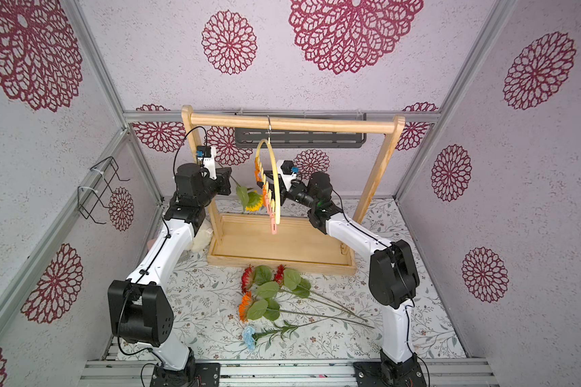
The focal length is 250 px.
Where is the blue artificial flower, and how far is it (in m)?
(249, 336), 0.787 m
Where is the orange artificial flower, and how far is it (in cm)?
(250, 308), 82.1 cm
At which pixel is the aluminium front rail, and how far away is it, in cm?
(445, 375), 77.5 cm
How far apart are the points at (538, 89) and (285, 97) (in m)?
0.684
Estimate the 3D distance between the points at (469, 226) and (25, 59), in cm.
133.2
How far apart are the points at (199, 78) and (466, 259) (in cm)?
110.2
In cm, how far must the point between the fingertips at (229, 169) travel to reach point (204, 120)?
19.5
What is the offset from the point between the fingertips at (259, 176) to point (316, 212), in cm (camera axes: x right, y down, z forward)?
16.5, 11.6, -8.0
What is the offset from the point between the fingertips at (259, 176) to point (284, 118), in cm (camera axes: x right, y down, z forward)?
6.6, -11.2, -17.8
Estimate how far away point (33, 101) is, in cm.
60.2
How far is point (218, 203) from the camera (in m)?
1.226
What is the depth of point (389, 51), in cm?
80.5
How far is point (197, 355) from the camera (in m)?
0.799
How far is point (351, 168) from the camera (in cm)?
116.0
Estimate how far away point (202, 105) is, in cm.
92.9
